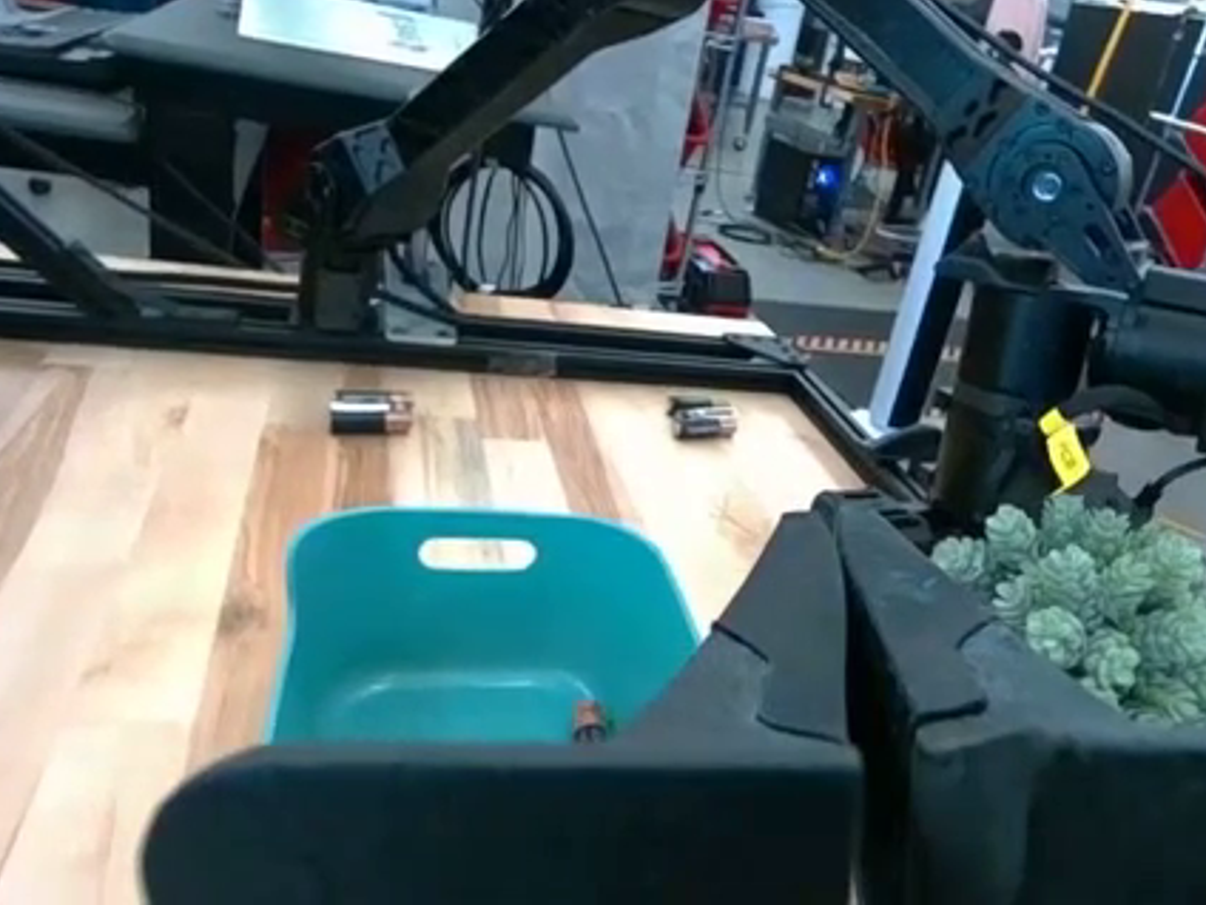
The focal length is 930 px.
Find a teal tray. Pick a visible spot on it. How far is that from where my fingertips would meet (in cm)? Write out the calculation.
Where the fingertips would meet: at (809, 555), depth ~ 10.9 cm
Teal tray: at (484, 627), depth ~ 39.9 cm
Forward = object depth - fingertip depth = 39.9 - 10.9 = 29.0 cm
Right of the fingertips ~ -11.2 cm
Down from the fingertips ~ 8.1 cm
Total distance = sqrt(forward**2 + right**2 + down**2) = sqrt(29.0**2 + (-11.2)**2 + 8.1**2) = 32.1 cm
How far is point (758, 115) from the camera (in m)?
5.193
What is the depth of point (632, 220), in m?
2.444
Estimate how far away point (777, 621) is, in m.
0.076
